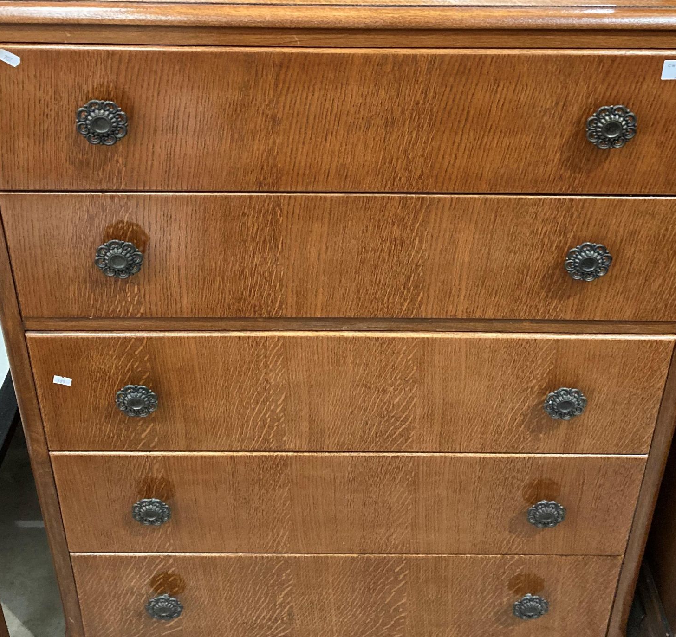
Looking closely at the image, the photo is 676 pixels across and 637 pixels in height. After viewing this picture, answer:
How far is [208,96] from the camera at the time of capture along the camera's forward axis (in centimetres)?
84

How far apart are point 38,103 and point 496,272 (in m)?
0.51

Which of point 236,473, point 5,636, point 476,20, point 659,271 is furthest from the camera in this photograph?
point 5,636

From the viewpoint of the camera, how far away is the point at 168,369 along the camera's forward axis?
1.04 m

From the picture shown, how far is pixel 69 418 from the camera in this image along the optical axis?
1081 mm

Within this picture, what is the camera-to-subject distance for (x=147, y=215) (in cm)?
92

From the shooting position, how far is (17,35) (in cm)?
81

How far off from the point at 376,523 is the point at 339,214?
48 cm

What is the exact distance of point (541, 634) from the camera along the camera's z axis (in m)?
1.33

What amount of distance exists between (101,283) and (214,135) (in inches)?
8.9

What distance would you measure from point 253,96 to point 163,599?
764mm

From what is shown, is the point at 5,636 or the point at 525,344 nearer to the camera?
the point at 525,344

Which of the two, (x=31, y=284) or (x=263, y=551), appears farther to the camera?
(x=263, y=551)

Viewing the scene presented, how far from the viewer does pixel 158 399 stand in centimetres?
107

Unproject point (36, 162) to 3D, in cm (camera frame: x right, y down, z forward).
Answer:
(-31, -16, 88)

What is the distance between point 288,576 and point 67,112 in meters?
0.73

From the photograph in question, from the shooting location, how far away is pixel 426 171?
89 cm

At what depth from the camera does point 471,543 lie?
3.99 ft

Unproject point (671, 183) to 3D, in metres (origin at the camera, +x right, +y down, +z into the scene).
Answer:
(0.35, -0.14, 0.90)

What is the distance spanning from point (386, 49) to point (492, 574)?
30.5 inches

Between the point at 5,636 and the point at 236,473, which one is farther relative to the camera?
the point at 5,636

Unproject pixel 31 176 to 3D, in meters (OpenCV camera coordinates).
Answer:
(-0.32, -0.15, 0.89)

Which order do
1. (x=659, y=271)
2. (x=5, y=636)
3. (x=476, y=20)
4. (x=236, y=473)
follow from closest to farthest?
(x=476, y=20) → (x=659, y=271) → (x=236, y=473) → (x=5, y=636)
